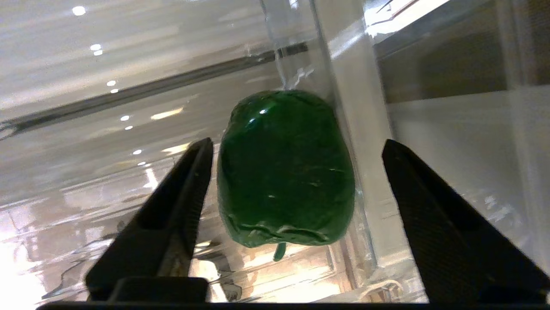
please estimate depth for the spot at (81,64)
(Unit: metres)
approx. 0.220 metres
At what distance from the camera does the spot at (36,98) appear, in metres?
approx. 0.230 metres
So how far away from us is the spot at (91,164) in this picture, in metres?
approx. 0.249 metres
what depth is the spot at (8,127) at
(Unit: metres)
approx. 0.238 metres
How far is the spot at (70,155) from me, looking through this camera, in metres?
approx. 0.248 metres
